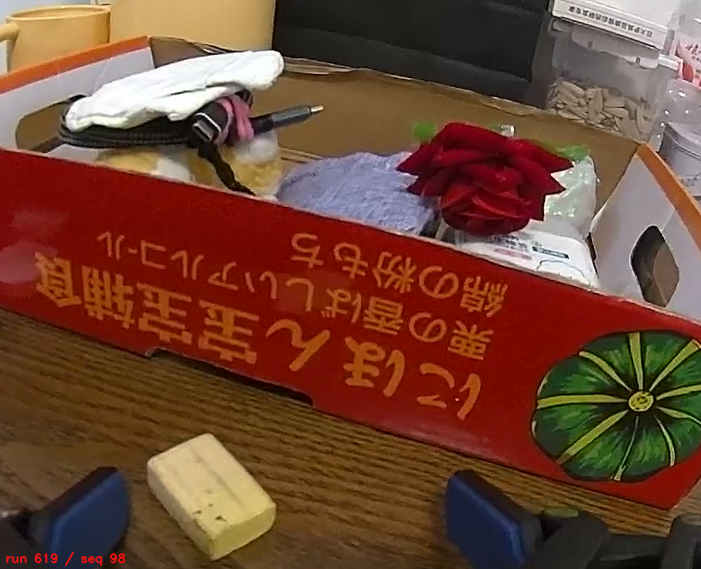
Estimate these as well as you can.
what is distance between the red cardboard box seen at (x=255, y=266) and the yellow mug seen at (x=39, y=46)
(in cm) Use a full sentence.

The red cardboard box seen at (x=255, y=266) and the yellow mug seen at (x=39, y=46) are 39.5 centimeters apart.

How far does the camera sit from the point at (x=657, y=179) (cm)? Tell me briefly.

The depth at the point at (x=657, y=179) is 29.0 centimeters.

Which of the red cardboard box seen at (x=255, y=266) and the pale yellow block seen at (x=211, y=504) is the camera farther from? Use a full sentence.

Between the red cardboard box seen at (x=255, y=266) and the pale yellow block seen at (x=211, y=504), the greater distance from the camera belongs to the red cardboard box.

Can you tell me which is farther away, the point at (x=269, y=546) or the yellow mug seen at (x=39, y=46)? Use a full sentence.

Between the point at (x=269, y=546) and the yellow mug seen at (x=39, y=46), the one lying at greater depth is the yellow mug seen at (x=39, y=46).

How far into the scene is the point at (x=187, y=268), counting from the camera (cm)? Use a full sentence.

Measured from the camera, the point at (x=187, y=268) is 17.6 centimeters away.

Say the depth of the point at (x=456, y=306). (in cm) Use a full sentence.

The image puts the point at (x=456, y=306) at a depth of 16.2 centimeters.

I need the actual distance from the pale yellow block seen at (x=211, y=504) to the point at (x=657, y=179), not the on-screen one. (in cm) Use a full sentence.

The pale yellow block seen at (x=211, y=504) and the point at (x=657, y=179) are 26.7 centimeters apart.

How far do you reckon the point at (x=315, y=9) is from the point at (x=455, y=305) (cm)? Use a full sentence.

The direct distance between the point at (x=315, y=9) and the point at (x=455, y=305) works out to 46.2 centimeters.

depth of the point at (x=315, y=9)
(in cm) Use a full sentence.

The camera is separated from the point at (x=315, y=9) by 53.7 centimeters.

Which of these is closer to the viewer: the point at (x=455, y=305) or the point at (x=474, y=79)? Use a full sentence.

Comparing the point at (x=455, y=305) with the point at (x=474, y=79), the nearer to the camera is the point at (x=455, y=305).

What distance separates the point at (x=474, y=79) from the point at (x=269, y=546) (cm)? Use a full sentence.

The actual distance between the point at (x=474, y=79) and the point at (x=269, y=546) is close to 46.7 centimeters.

